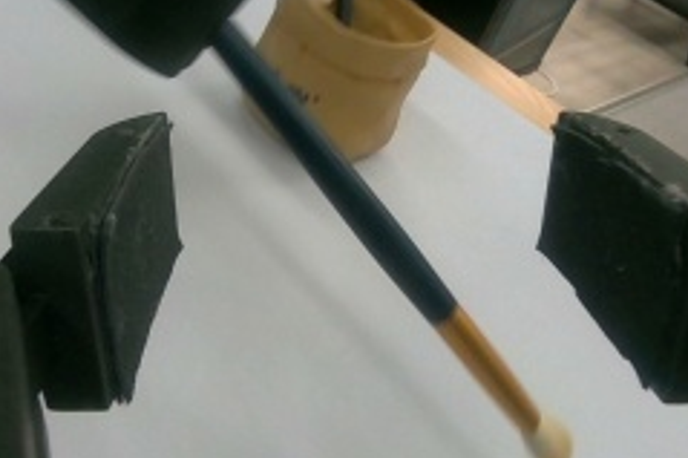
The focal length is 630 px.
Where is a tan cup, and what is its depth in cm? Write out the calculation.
Position in the image: (352, 67)
Edges: (269, 24), (408, 89)
Size in pixels = √((408 − 269)² + (89 − 24)²) = 153 px
Real size ≈ 7.3 cm
Depth = focal length × real size ÷ size in pixels = 630 × 7.3 ÷ 153 = 30.1 cm
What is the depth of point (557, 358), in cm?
26.6
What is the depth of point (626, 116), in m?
2.30
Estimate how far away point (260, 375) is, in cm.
21.7
